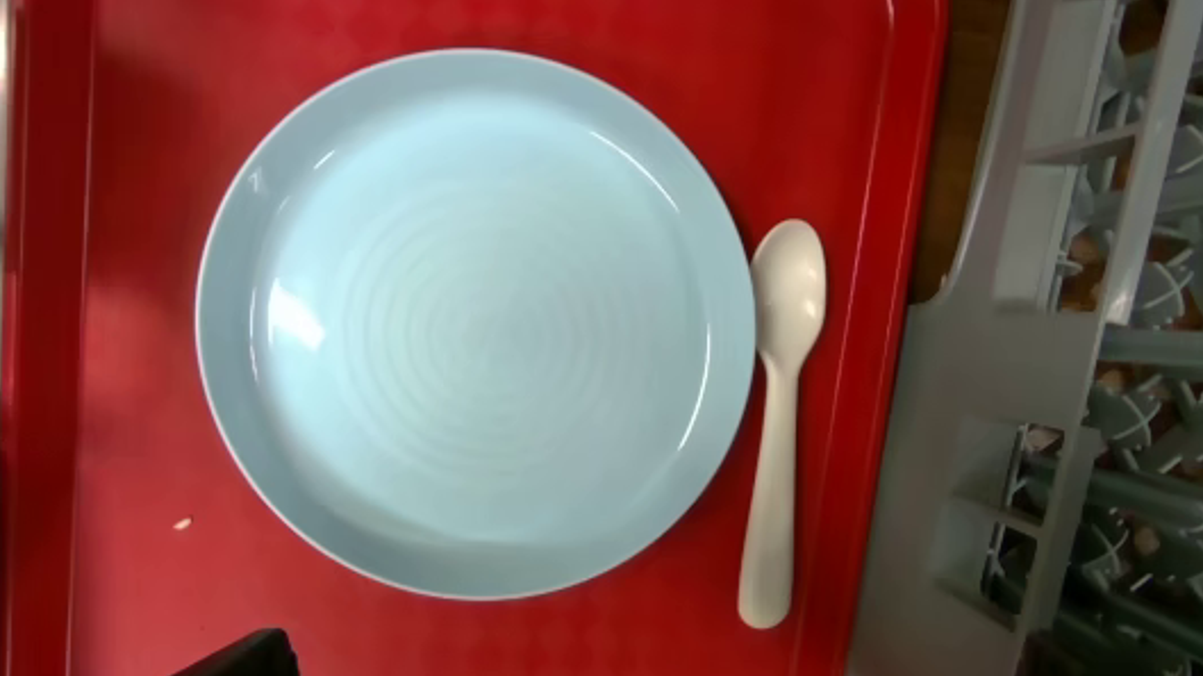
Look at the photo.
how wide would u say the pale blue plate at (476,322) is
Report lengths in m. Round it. 0.19 meters
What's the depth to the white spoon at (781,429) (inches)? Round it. 11 inches
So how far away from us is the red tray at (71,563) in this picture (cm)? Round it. 26 centimeters
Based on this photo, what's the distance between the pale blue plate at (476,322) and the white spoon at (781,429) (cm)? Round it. 12 centimeters
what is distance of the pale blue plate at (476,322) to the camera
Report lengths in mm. 266 millimeters
